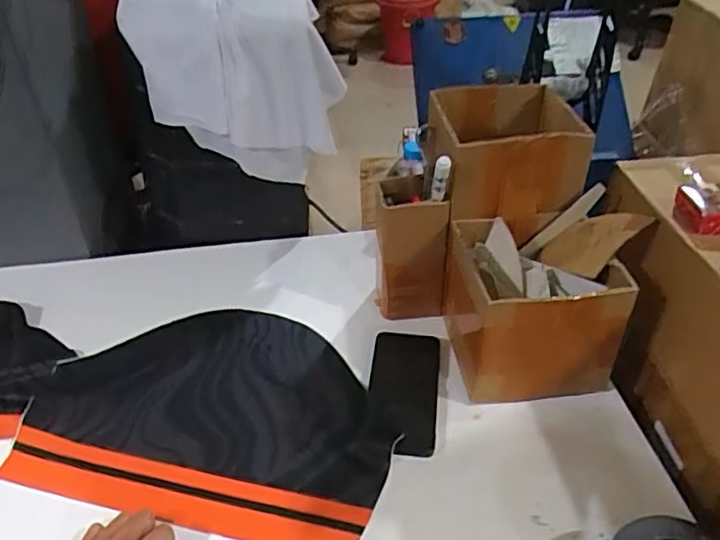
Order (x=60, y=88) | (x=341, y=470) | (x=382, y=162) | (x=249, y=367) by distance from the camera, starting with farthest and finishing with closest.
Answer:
(x=382, y=162), (x=60, y=88), (x=249, y=367), (x=341, y=470)

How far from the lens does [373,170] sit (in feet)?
4.827

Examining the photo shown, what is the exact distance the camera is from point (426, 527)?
0.596m

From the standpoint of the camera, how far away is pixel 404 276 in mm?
789

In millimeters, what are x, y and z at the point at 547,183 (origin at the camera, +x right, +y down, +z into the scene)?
(208, -96, 706)

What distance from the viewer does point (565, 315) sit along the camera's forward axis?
2.017 ft

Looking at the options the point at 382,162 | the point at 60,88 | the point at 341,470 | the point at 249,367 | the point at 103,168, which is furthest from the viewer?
the point at 382,162

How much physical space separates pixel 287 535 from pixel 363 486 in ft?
0.292

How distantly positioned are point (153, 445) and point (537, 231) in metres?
0.492

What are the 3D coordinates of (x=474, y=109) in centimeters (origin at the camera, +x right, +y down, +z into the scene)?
(14.5, -20.5, 79.8)

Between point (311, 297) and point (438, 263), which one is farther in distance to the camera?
point (311, 297)

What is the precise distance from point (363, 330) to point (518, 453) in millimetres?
243

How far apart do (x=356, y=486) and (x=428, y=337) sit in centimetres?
21.8

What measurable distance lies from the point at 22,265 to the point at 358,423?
0.561 meters

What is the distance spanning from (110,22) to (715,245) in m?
0.785

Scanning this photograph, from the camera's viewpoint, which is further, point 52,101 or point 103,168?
point 103,168

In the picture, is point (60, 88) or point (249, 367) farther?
point (60, 88)

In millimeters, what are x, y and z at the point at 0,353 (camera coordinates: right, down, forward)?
(-452, 105, 753)

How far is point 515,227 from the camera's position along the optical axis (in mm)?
725

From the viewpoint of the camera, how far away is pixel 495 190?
2.293ft

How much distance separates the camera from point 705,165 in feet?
2.424

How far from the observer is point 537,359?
65.1 centimetres

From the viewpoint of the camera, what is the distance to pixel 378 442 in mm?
660
